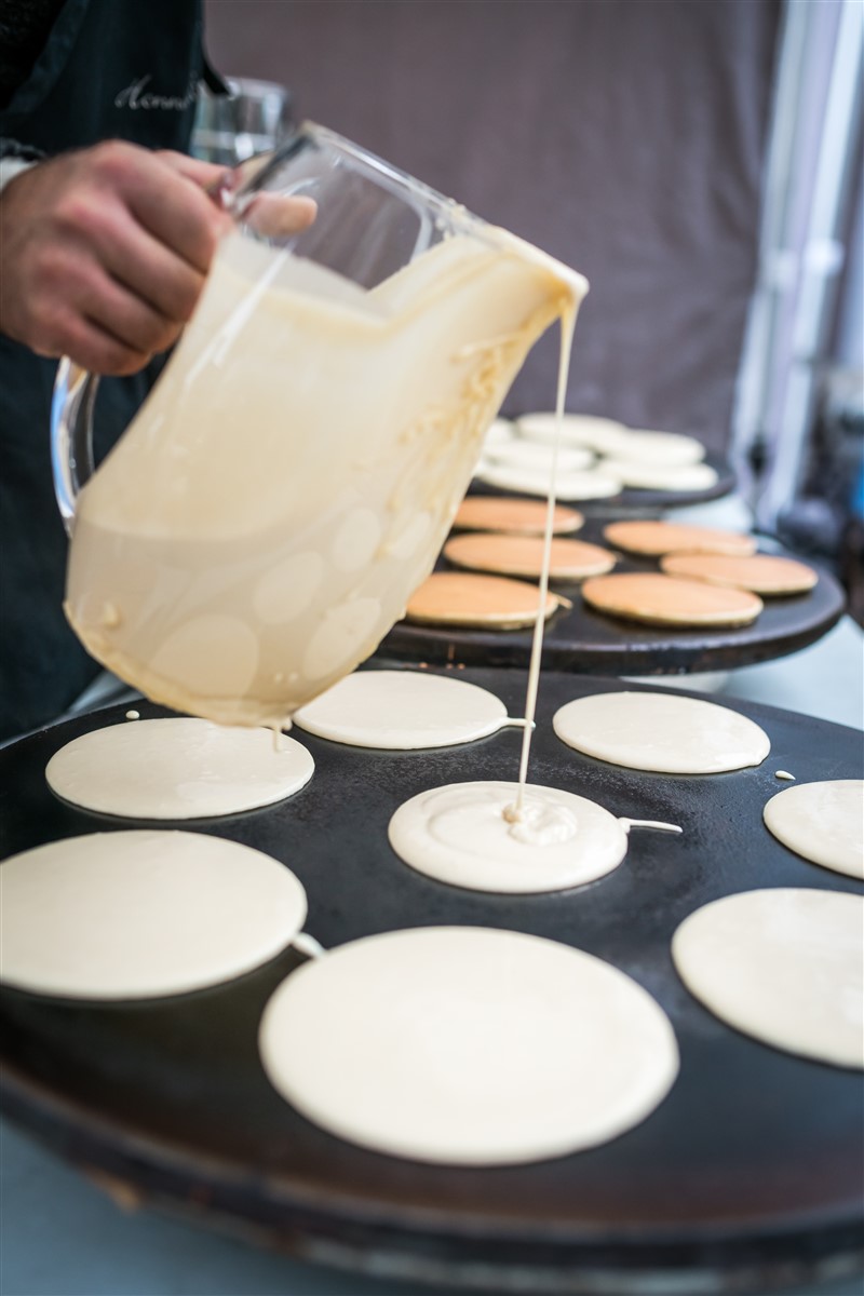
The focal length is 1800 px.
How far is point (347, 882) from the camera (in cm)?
77.8
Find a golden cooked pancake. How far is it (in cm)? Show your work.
Pixel: (670, 601)
Edge pixels: (582, 591), (760, 610)
Size in the image = √((760 − 582)² + (610 − 591)²) = 179 px
True size ≈ 12.1 cm
Distance from the camera = focal length × true size ÷ size in the image = 1800 × 12.1 ÷ 179 = 121.7 cm
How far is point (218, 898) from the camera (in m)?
0.75
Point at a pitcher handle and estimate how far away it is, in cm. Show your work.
Pixel: (71, 435)
Edge pixels: (67, 534), (73, 363)
Size in the image = √((73 − 67)² + (534 − 363)²) = 171 px
True size ≈ 7.3 cm
Distance from the camera = focal length × true size ÷ size in the image = 1800 × 7.3 ÷ 171 = 76.8 cm
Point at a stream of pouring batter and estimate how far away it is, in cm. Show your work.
Pixel: (548, 557)
Edge pixels: (517, 818), (571, 300)
Size in the image = √((571 − 517)² + (818 − 300)²) = 521 px
True size ≈ 22.1 cm
Distance from the camera = focal length × true size ÷ size in the image = 1800 × 22.1 ÷ 521 = 76.4 cm
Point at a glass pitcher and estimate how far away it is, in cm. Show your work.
Pixel: (296, 435)
Edge pixels: (140, 685), (446, 202)
Size in the image = √((446 − 140)² + (685 − 202)²) = 572 px
True size ≈ 22.3 cm
Distance from the camera = focal length × true size ÷ size in the image = 1800 × 22.3 ÷ 572 = 70.2 cm
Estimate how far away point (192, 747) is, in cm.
90.0
